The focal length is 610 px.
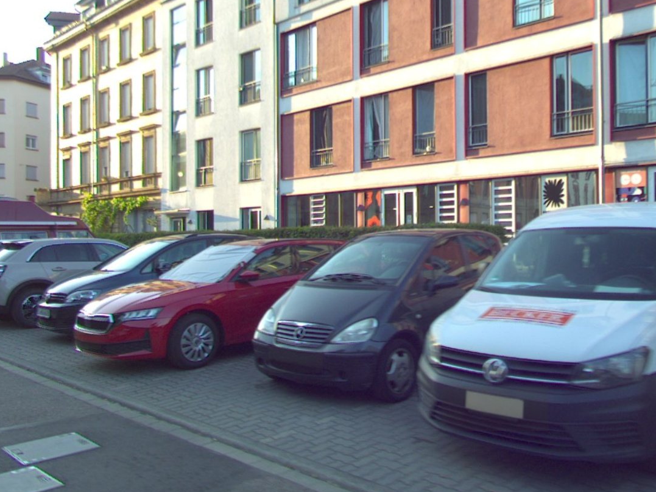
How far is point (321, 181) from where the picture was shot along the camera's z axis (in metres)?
24.9

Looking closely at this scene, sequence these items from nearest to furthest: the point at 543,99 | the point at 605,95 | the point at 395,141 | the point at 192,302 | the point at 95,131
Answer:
the point at 192,302 < the point at 605,95 < the point at 543,99 < the point at 395,141 < the point at 95,131

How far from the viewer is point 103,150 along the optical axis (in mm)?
40046

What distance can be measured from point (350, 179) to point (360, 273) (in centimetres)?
1767

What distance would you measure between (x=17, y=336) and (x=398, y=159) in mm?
14315

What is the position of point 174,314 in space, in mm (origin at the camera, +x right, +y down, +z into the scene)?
(-1717, 753, 7160)

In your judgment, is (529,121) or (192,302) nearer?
(192,302)

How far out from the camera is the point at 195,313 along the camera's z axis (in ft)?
24.5

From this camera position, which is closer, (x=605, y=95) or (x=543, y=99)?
(x=605, y=95)

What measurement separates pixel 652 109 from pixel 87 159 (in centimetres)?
3589

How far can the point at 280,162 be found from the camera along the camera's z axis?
2678 centimetres

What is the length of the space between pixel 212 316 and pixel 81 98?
39.3 meters

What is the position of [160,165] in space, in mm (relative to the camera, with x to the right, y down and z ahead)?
(-9043, -4319, 34428)

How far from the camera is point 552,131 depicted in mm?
17493

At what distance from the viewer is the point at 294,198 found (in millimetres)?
26346

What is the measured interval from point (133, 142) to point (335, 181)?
1772 cm

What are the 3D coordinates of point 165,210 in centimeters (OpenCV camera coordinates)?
(-866, -189, 3405)

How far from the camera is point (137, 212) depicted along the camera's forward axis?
3697cm

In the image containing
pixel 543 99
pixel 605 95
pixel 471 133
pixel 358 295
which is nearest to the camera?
pixel 358 295

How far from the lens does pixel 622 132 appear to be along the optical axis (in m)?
15.8

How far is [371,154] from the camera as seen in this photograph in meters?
23.7

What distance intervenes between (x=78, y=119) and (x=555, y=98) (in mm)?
34776

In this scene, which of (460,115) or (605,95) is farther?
(460,115)
